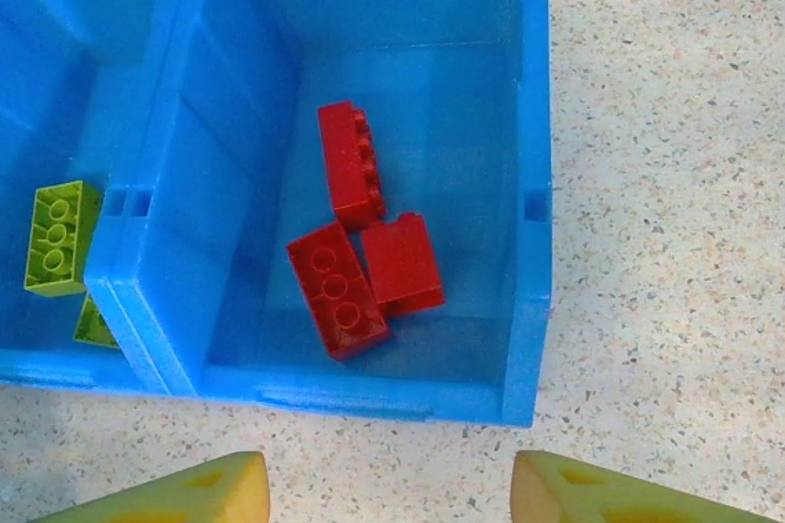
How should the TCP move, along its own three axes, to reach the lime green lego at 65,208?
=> Left 19.2 centimetres, down 3.2 centimetres, forward 23.9 centimetres.
